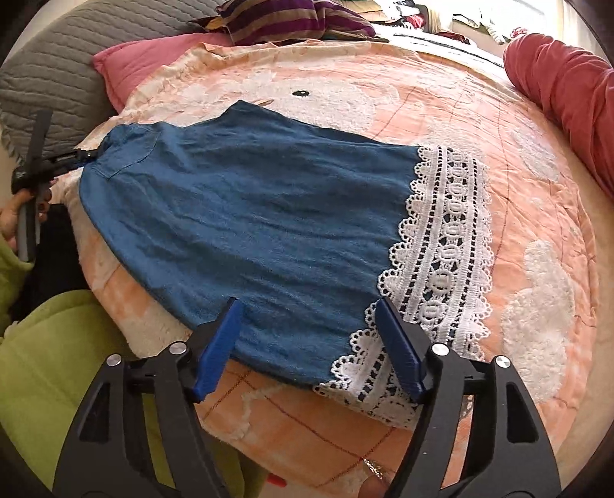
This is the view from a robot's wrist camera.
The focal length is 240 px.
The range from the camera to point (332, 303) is 12 cm.
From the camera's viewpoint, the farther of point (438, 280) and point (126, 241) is point (126, 241).
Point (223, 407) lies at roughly 11 cm from the camera.
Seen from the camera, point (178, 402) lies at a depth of 5 cm.
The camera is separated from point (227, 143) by 21 cm.
